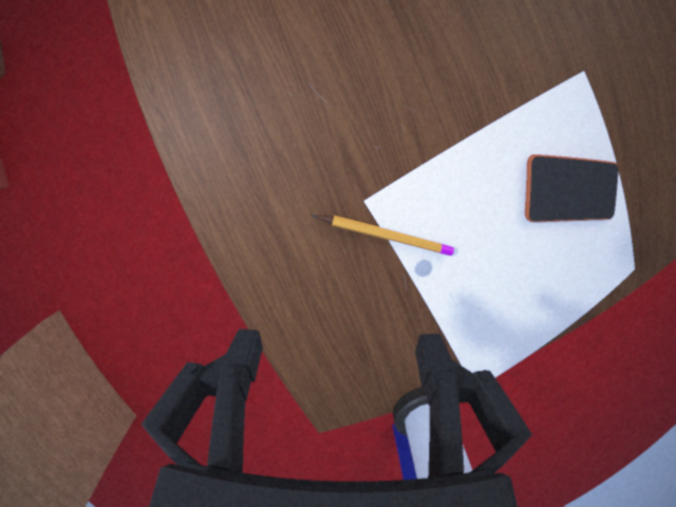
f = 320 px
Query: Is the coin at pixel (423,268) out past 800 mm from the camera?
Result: No.
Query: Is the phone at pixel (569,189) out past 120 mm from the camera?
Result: Yes.
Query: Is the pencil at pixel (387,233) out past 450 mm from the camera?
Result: No.
